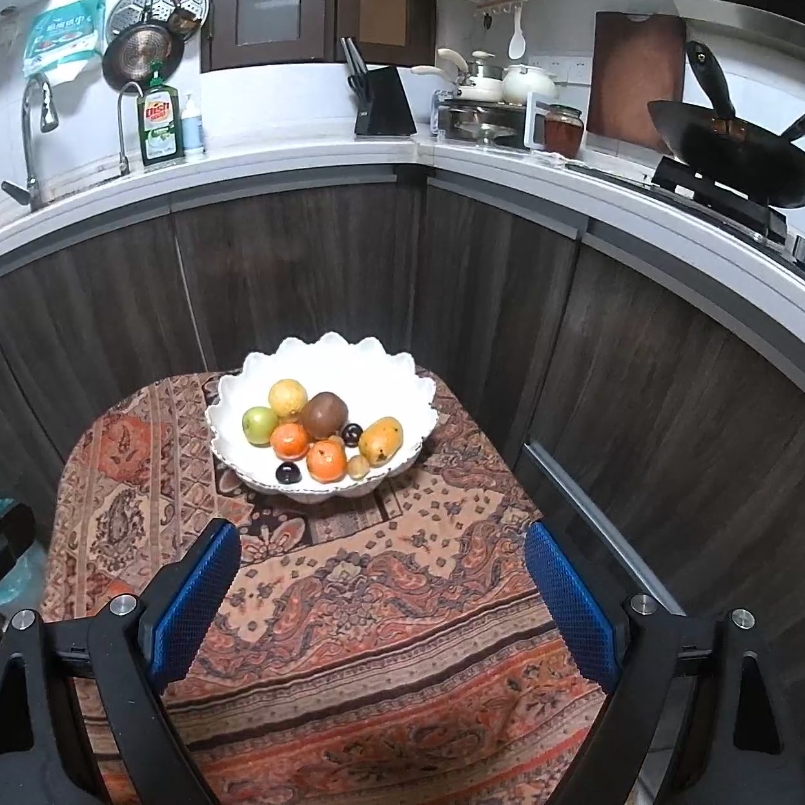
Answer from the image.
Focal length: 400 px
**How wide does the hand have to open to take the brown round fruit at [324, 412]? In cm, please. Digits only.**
5.8

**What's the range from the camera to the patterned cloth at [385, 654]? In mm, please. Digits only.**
312

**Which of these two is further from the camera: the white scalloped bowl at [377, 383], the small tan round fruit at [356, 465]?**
white scalloped bowl

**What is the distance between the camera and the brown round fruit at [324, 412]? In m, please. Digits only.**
0.484

